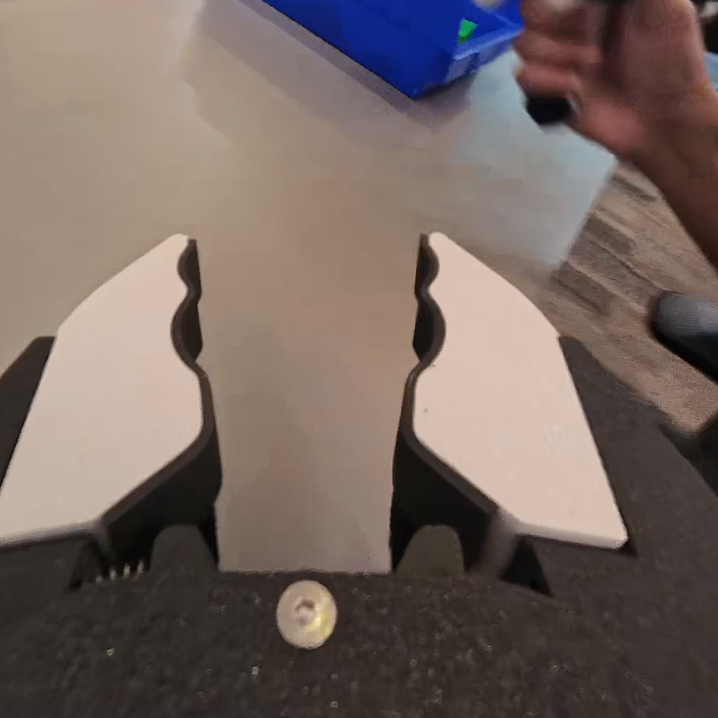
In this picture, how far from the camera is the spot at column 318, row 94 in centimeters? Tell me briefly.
Somewhere near 37.2cm.
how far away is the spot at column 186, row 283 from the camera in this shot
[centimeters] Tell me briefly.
Somewhere near 10.5cm.
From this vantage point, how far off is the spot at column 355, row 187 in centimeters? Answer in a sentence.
That's 32.1cm.
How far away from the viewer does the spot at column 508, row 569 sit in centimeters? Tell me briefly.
Around 7.2cm.
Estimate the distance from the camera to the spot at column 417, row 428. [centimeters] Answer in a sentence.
I'd estimate 7.7cm.
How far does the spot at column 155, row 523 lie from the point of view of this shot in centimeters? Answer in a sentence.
Its depth is about 6.9cm.
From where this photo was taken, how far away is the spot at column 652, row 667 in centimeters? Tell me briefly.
5.7cm, roughly.
